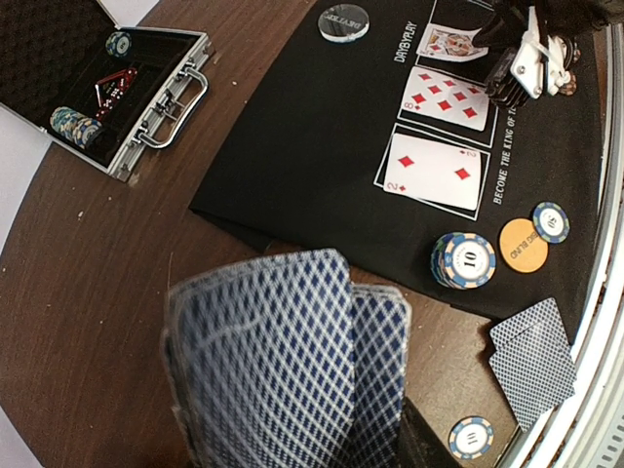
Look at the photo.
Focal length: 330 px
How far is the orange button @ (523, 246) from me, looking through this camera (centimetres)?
24.8
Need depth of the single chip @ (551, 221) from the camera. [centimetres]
24.7
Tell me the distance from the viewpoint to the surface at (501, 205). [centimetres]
26.1
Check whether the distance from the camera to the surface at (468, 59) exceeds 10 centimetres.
Yes.
